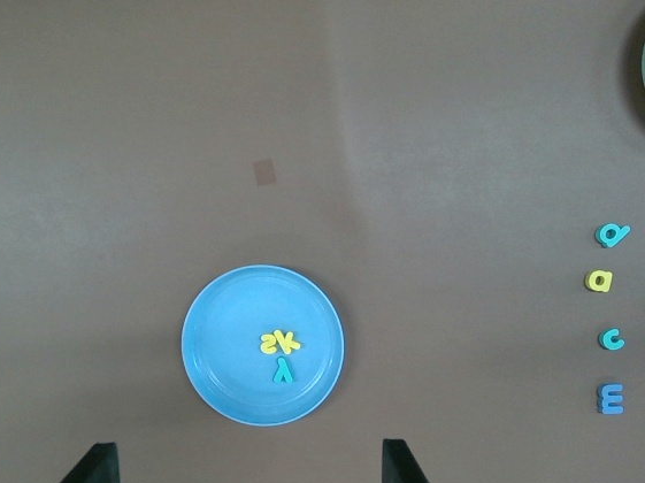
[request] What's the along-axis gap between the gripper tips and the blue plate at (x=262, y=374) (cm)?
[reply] 38.9 centimeters
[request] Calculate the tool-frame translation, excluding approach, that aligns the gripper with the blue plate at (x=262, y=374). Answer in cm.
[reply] left 1.3 centimeters / down 8.9 centimeters
